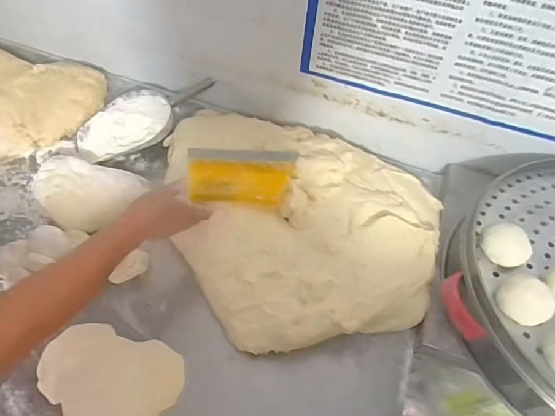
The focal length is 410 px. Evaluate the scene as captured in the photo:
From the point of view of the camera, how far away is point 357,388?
2.174 feet

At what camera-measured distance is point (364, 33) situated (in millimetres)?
722

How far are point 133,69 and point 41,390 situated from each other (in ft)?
2.42

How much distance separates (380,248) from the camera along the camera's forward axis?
662 millimetres

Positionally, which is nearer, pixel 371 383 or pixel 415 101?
pixel 371 383

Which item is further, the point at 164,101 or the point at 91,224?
the point at 164,101

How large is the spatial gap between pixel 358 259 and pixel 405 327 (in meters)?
0.14

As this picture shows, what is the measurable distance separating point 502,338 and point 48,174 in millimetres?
768

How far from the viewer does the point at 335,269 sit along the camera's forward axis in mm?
653

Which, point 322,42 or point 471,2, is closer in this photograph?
point 471,2

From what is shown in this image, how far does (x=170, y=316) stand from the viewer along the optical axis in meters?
0.69

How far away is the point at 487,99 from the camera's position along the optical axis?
0.73 metres

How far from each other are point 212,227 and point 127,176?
9.05 inches

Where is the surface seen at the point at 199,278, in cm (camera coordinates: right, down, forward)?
(-12.7, 11.6, 67.2)

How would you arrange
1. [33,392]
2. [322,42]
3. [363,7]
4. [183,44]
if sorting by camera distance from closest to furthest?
1. [33,392]
2. [363,7]
3. [322,42]
4. [183,44]

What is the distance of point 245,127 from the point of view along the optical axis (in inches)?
33.02

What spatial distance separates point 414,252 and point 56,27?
102.2 cm

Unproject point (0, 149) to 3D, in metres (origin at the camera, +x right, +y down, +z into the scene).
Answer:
(-0.555, -0.118, 0.826)

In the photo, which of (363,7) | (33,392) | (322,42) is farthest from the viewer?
(322,42)

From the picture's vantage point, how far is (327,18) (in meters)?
0.72

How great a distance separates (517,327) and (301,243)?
330mm

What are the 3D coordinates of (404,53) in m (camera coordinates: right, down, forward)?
(0.222, -0.271, 0.720)

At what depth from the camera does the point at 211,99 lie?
3.133ft
